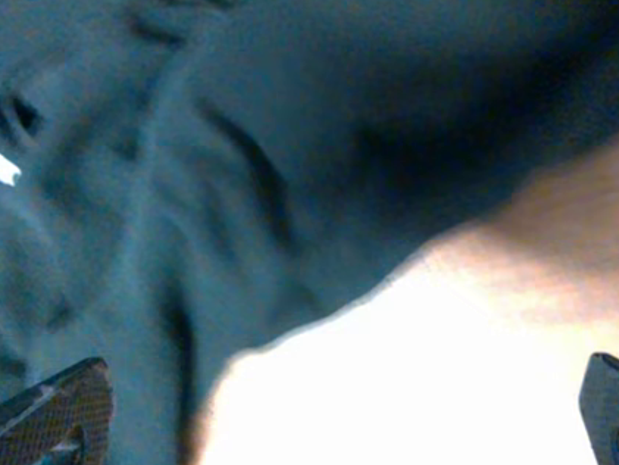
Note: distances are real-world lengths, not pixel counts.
the spot at 175,58 to the spot at 209,69 dist	0.018 m.
which farther the spot at 543,442 vs the spot at 209,69	The spot at 209,69.
distance from camera to the spot at 555,205	0.156 m.
depth to the spot at 325,147	0.184 m.
